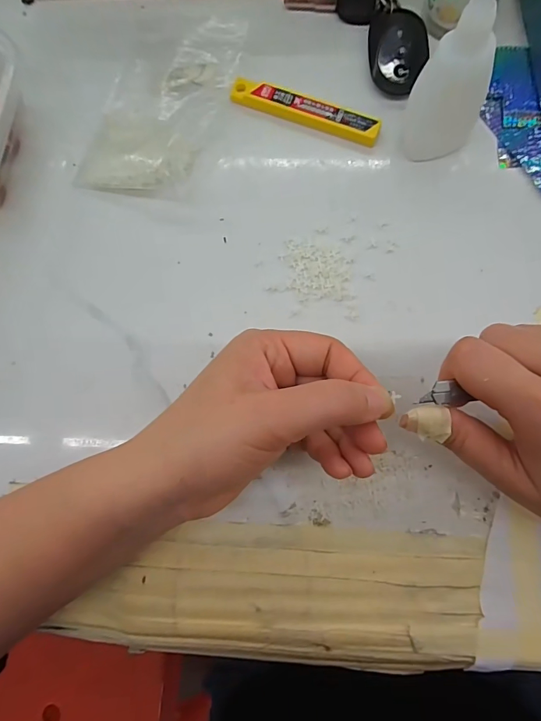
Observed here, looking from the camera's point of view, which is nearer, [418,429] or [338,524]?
[418,429]

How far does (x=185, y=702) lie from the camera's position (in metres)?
0.511

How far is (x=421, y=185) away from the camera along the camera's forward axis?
0.847 ft

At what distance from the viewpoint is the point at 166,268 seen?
0.868 ft

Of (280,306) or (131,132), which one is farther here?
(131,132)

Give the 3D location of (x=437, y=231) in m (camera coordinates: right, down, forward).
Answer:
(0.106, -0.081, 0.253)

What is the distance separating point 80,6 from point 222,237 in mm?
216

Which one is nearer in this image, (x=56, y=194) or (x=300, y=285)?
(x=300, y=285)

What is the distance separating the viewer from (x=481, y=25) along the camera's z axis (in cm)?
19.4

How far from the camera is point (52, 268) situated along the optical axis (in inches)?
10.57

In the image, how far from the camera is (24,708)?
18.80 inches

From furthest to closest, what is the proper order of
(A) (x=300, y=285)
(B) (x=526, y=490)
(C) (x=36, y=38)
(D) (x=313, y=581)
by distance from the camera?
(C) (x=36, y=38) → (A) (x=300, y=285) → (D) (x=313, y=581) → (B) (x=526, y=490)

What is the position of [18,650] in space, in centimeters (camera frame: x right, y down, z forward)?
(-31.4, 36.4, 49.7)

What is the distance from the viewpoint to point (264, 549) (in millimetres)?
220

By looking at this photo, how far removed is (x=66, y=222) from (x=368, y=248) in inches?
7.72

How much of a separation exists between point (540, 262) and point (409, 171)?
0.329 ft

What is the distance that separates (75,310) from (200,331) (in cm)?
8.3

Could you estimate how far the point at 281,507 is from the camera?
0.745 feet

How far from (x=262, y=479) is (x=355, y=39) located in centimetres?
29.8

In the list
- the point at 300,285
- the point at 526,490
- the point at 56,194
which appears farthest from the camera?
the point at 56,194

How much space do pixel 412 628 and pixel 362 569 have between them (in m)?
0.038

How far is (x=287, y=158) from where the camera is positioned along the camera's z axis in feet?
0.889

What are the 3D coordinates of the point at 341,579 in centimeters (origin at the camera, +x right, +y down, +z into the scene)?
(3.9, 11.9, 20.9)
